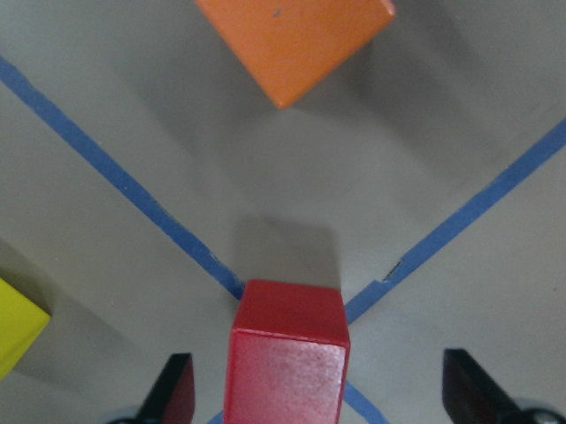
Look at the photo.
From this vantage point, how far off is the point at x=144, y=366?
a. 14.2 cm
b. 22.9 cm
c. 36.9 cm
b
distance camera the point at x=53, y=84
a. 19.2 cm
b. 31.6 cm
a
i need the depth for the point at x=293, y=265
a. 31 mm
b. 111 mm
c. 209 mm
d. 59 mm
c
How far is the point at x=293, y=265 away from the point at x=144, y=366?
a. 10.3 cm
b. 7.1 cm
a
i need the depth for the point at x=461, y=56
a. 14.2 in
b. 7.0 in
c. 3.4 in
b
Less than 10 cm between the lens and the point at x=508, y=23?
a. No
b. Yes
a
